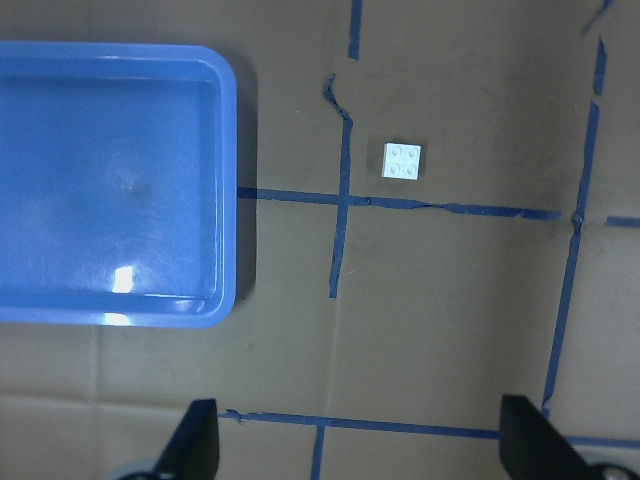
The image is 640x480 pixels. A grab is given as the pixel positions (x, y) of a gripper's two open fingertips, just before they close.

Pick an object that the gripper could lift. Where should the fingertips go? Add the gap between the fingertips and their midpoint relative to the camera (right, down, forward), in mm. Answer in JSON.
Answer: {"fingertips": [[371, 160], [427, 163]], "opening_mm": 55, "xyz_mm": [76, -76, 454]}

